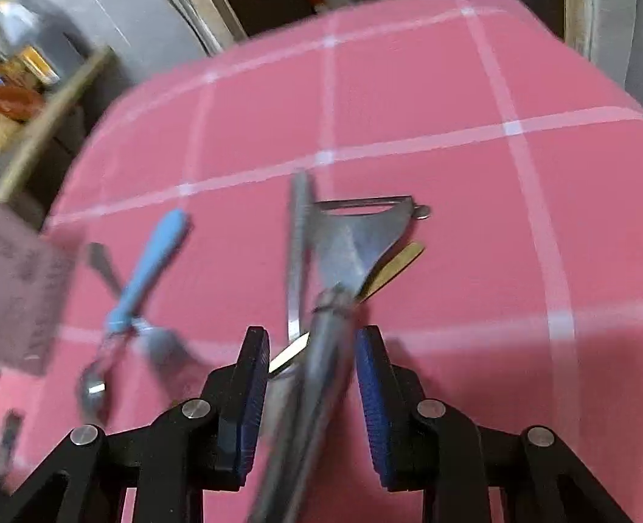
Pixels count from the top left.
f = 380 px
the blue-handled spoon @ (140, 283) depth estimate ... 21.1 centimeters.
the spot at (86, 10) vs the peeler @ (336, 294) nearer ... The peeler @ (336, 294).
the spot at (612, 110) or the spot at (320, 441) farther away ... The spot at (612, 110).
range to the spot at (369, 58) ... 21.6 centimeters.
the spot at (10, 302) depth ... 19.1 centimeters.
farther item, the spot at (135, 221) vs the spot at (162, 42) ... The spot at (162, 42).
